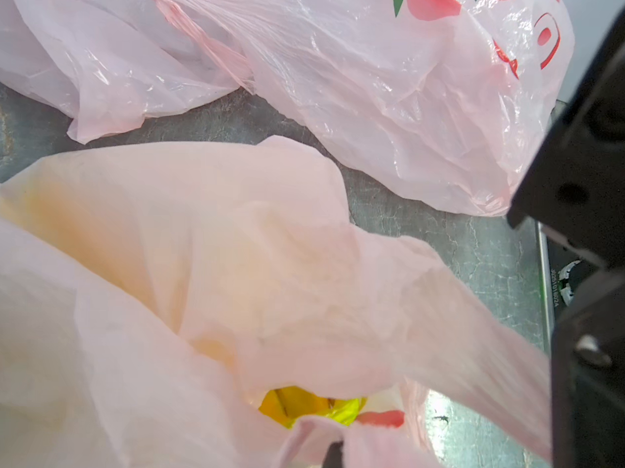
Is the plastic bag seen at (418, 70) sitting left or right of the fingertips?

From what I can see, right.

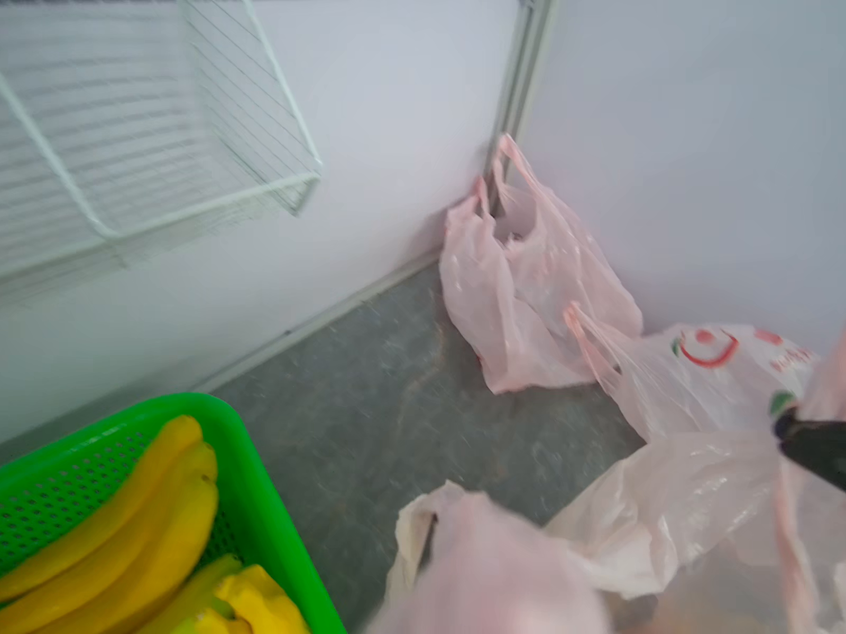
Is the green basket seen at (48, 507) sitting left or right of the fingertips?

From what I can see, left.

